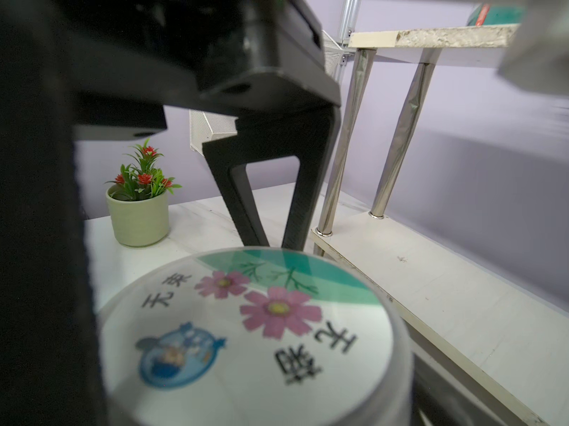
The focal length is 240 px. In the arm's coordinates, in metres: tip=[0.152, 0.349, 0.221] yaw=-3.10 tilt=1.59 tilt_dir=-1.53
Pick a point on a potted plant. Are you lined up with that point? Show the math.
Potted plant: pixel (136, 194)
Where the gripper would land, going straight down: (257, 344)
Offset right in the image ≈ -0.209 m
Offset up in the image ≈ 0.332 m
Image right, in the arm's axes = (cos(yaw), sin(yaw)) = (cos(-3.10), sin(-3.10)) = (-0.999, -0.042)
Image up, in the arm's axes = (-sin(yaw), cos(yaw)) = (0.042, -0.999)
Move = offset right × image right + offset up × image up = -0.209 × (-0.999, -0.042) + 0.332 × (0.042, -0.999) = (0.223, -0.323) m
Goal = tip + move = (0.152, 0.349) + (0.223, -0.323) = (0.375, 0.026) m
Distance to move = √(0.223² + (-0.323)²) = 0.393 m
Lined up (within 0.02 m)? 0.393 ≥ 0.02, so no
